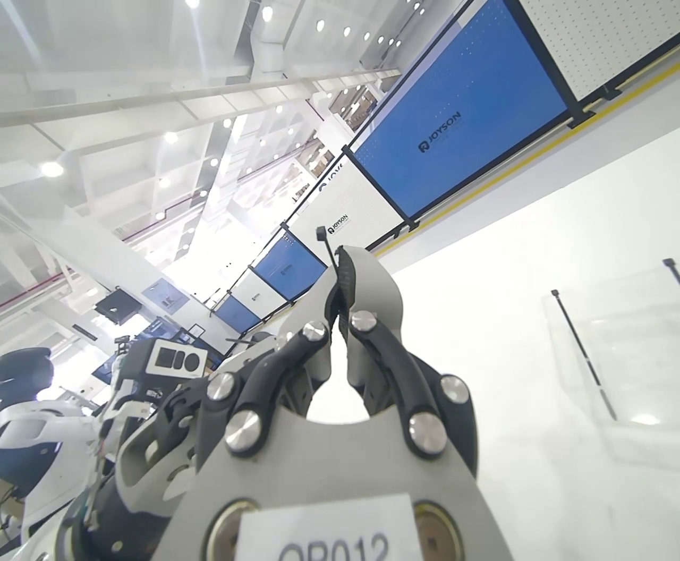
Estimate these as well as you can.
Q1. Looking at this photo, what's the depth of the spot at pixel (x=222, y=131)?
A1. 686 cm

Q2. Looking at this photo, what's the depth of the spot at pixel (x=490, y=453)?
A2. 21 cm

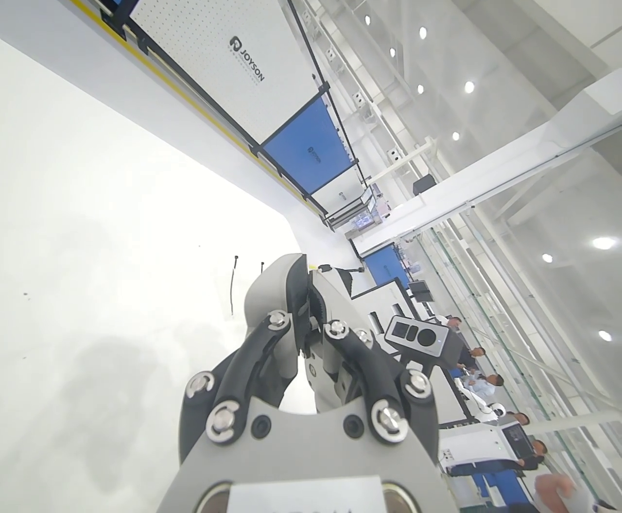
Q3. Looking at this photo, what's the depth of the spot at pixel (x=549, y=305)?
A3. 391 cm

Q4. Looking at this photo, what's the depth of the spot at pixel (x=498, y=74)?
A4. 287 cm

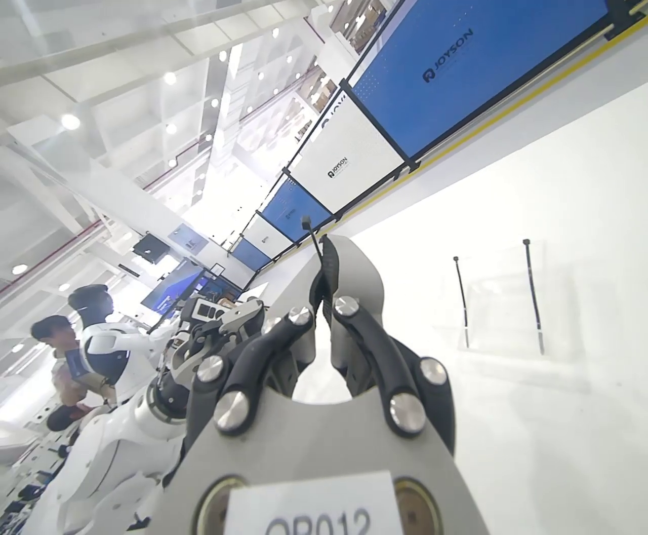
Q5. Looking at this photo, what's the depth of the spot at pixel (x=536, y=459)?
A5. 16 cm

Q6. Looking at this photo, what's the depth of the spot at pixel (x=154, y=207)?
A6. 540 cm

